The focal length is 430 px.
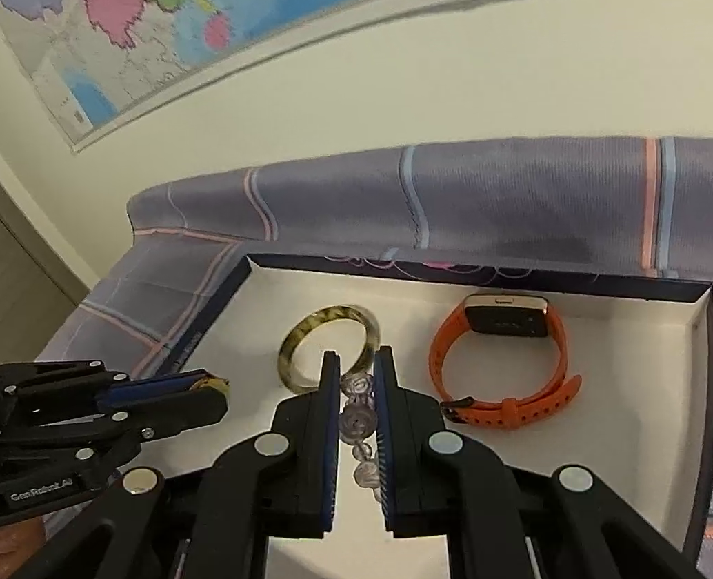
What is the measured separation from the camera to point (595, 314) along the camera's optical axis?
180mm

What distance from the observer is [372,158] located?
0.30 m

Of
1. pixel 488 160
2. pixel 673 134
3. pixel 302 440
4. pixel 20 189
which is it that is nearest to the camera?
pixel 302 440

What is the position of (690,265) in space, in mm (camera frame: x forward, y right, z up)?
(199, 204, 10)

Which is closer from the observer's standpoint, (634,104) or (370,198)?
(634,104)

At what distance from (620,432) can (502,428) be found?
53mm

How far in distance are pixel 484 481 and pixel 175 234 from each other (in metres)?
0.50

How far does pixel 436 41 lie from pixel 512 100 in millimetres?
58

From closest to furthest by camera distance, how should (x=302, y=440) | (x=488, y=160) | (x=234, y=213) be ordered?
(x=302, y=440) < (x=488, y=160) < (x=234, y=213)

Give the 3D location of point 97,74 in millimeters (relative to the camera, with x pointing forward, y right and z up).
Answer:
(396, -319, 258)

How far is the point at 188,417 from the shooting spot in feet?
0.56

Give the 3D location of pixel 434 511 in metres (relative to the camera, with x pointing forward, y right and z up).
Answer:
(0.065, 0.013, -0.038)

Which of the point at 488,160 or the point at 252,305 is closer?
the point at 488,160

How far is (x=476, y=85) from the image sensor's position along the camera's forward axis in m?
0.23

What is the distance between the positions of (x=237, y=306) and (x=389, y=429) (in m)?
0.23

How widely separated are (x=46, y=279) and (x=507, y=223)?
4.812 feet

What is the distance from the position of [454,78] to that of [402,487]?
23.8 cm

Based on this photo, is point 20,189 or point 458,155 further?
point 20,189

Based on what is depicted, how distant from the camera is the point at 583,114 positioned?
0.21m

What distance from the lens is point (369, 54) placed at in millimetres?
246

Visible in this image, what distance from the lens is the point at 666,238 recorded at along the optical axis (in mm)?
206

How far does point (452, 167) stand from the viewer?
0.871 ft

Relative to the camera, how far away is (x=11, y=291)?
1058mm
